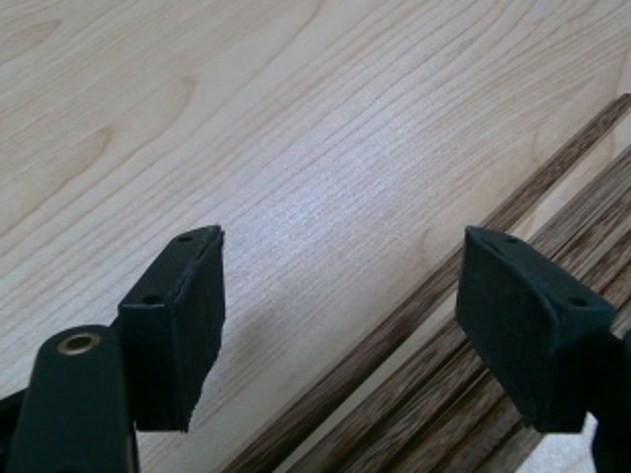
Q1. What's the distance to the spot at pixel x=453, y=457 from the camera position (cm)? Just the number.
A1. 10.5

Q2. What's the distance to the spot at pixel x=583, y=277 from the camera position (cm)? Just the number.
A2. 12.4

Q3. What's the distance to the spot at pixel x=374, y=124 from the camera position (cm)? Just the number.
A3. 14.7

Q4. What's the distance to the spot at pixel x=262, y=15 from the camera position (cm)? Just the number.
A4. 16.6

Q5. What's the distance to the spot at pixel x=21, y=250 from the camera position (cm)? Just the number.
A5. 12.7

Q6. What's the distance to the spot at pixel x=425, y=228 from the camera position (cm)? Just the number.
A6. 13.3

